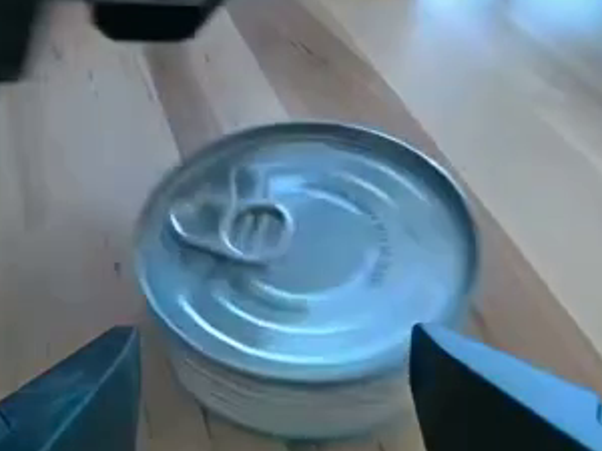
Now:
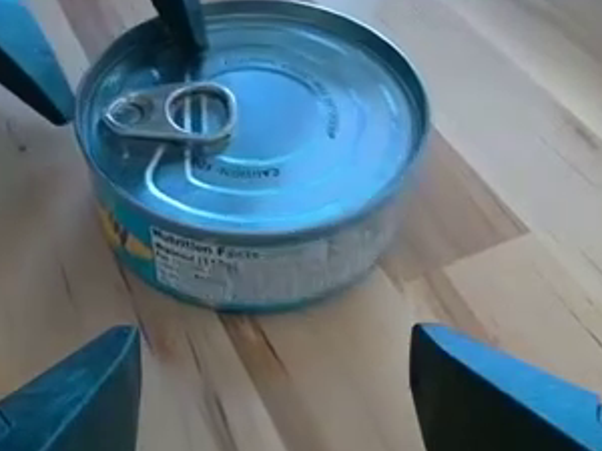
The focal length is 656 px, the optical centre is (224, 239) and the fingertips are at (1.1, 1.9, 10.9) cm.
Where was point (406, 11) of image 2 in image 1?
[510, 135]
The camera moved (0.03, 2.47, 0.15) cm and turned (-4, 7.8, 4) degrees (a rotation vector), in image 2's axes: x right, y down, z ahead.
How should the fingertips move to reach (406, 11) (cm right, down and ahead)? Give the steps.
In image 1: (510, 135)
Lens distortion: small
With the camera's turn undone = (510, 135) rotated by (4, -7.8, -4) degrees = (403, 77)
Disparity in y = 77 - 11 = 66 px
Pixels from centre = 77 - 239 = -162 px
Depth = (focal length · move down - pixels from centre · move ahead) / disparity = (656 · 2.47 - (-162) · 0.15) / 66 = (1620.32 - (-24.3)) / 66 = 1644.62 / 66 = 24.9 cm
Right of the camera = (x - centre x) · depth / focal length = (406 - 224) · 24.9 / 656 = 6.9 cm
Down from the camera = (y - centre y) · depth / focal length = (11 - 239) · 24.9 / 656 = -8.7 cm
From the fingertips = (right, down, depth) - fingertips = (6.9, -8.7, 24.9) - (1.1, 1.9, 10.9) = (5.8, -10.6, 14.0) cm
Between the fingers? no
